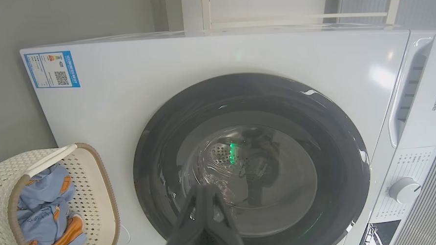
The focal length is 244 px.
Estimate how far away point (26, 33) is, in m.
0.49
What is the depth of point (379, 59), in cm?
36.2
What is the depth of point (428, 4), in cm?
88.6
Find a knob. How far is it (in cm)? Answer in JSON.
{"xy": [404, 189], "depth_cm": 45.7}
